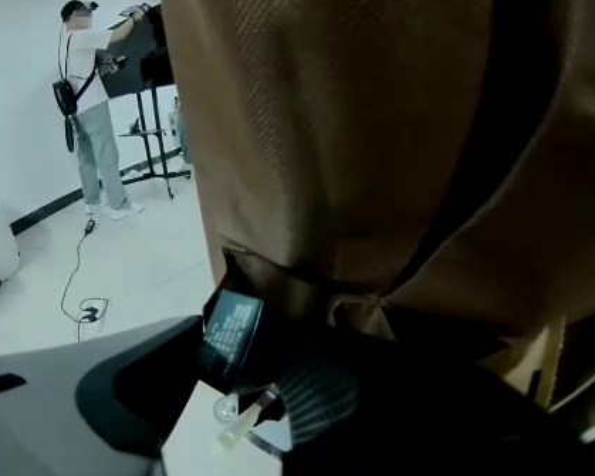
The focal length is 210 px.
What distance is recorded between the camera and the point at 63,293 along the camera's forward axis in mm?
672

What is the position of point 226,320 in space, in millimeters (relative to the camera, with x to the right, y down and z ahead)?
(-33, 41, 97)

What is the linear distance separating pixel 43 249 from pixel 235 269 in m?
1.787

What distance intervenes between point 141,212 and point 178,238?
0.506 metres

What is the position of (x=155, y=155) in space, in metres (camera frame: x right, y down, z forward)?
(-1.610, -0.957, 1.995)

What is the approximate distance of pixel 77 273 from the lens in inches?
31.11

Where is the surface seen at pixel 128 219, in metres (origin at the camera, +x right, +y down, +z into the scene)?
(-1.224, -0.116, 1.247)

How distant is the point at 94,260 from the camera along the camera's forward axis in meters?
0.894

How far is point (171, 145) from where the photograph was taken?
2.414 metres

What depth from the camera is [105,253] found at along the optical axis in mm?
959

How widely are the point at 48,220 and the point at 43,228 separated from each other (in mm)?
116

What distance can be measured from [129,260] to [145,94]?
1.793 m

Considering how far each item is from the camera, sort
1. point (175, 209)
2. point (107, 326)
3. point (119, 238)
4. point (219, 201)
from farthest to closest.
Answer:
point (175, 209) → point (119, 238) → point (107, 326) → point (219, 201)

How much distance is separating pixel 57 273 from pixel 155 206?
880mm

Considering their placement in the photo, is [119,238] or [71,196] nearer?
[119,238]

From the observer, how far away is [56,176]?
1081 mm

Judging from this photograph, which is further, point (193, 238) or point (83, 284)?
point (193, 238)

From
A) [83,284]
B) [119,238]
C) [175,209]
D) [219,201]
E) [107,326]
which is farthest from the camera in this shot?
[175,209]

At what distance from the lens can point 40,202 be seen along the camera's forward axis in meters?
0.982

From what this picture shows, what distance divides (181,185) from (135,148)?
0.840 metres

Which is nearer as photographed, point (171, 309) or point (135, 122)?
point (171, 309)

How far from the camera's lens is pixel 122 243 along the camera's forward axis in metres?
1.056

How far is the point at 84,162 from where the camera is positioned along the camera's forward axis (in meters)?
1.022
